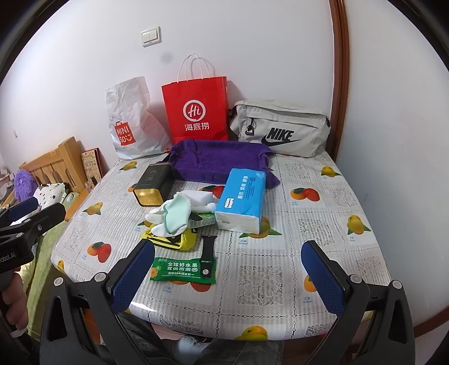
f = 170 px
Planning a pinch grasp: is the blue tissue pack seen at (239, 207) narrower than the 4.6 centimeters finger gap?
no

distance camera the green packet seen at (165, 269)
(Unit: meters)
I'd say 0.287 meters.

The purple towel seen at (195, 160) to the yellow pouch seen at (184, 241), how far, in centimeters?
Best guess: 34.1 centimeters.

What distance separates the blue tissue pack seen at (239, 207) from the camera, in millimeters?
The camera is 335 millimeters from the blue tissue pack seen at (239, 207).

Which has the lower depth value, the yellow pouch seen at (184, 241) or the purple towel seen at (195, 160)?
I'd say the yellow pouch.

